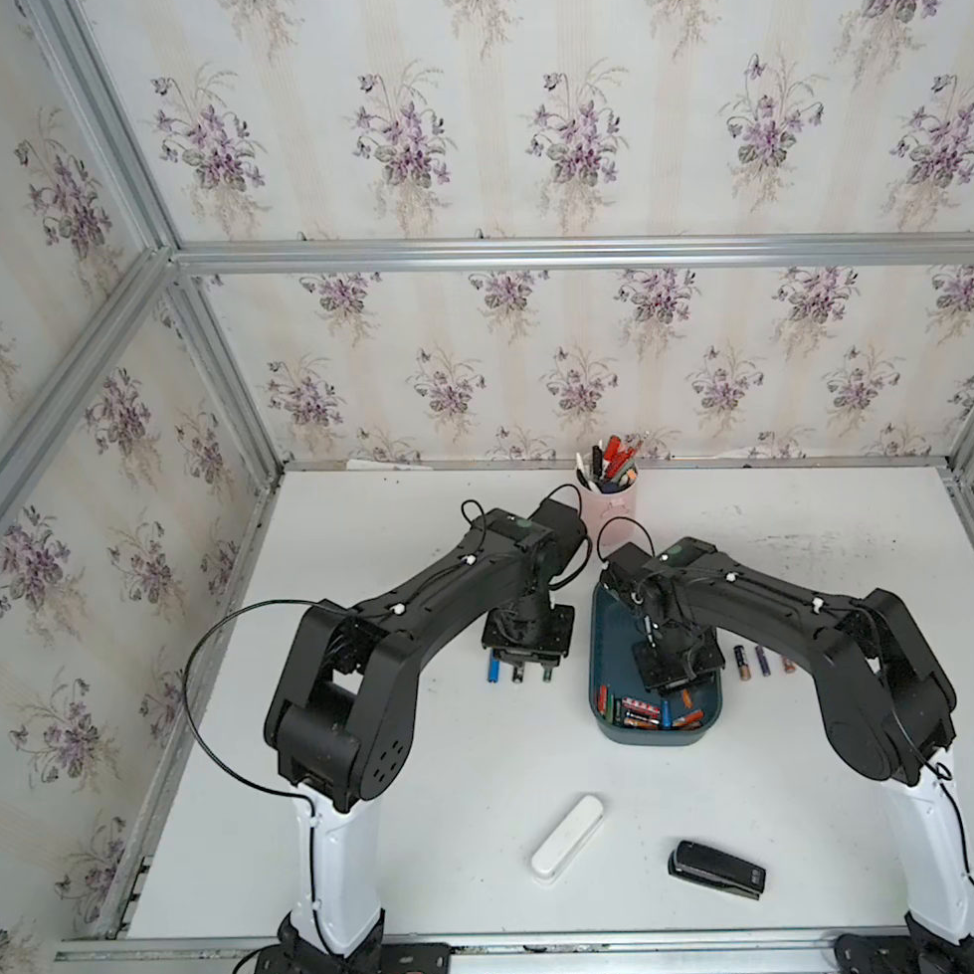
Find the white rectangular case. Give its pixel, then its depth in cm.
(551, 856), 79.6 cm
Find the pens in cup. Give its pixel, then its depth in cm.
(611, 469), 108.6 cm
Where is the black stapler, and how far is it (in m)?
(689, 860), 0.791 m
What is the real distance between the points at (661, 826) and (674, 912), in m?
0.092
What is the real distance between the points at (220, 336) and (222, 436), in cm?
16.0
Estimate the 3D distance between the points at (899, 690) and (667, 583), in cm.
23.0
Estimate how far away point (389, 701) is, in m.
0.508
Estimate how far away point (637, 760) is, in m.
0.918
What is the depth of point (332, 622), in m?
0.528
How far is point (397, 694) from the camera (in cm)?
51.2
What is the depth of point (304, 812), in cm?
56.1
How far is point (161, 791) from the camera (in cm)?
93.2
